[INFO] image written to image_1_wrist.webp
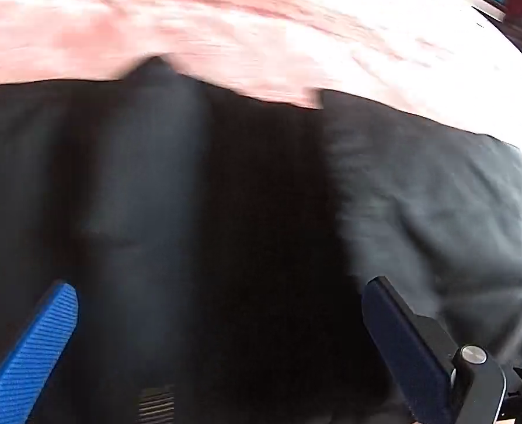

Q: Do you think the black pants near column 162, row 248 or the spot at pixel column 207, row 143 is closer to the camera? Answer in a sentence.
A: Pretty sure it's the black pants near column 162, row 248.
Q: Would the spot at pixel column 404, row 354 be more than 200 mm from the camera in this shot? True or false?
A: False
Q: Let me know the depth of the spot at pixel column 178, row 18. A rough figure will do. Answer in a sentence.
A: That's 359 mm.
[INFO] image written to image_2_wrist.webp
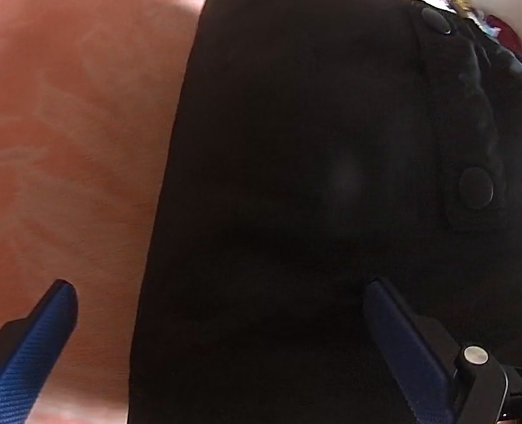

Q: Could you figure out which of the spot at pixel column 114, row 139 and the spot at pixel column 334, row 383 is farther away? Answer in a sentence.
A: The spot at pixel column 114, row 139 is further.
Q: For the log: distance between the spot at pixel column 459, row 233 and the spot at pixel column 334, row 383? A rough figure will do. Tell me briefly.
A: 72 mm or so.
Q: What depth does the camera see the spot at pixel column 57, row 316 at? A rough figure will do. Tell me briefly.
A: Around 94 mm.
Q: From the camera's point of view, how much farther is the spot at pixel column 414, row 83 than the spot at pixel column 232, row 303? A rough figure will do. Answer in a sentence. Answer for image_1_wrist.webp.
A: It's 248 mm farther away.
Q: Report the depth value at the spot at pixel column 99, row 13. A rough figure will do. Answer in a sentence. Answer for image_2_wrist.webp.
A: The depth is 180 mm.
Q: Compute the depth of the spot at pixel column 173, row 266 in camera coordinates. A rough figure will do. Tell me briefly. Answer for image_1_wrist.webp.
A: Depth: 165 mm.
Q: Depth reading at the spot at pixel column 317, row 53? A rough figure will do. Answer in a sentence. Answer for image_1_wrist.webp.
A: It's 383 mm away.
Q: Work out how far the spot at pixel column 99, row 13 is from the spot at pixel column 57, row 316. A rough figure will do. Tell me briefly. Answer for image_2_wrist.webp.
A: Somewhere around 181 mm.
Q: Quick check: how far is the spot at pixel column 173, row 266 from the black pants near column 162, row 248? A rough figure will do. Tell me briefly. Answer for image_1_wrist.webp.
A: About 11 mm, straight-line.
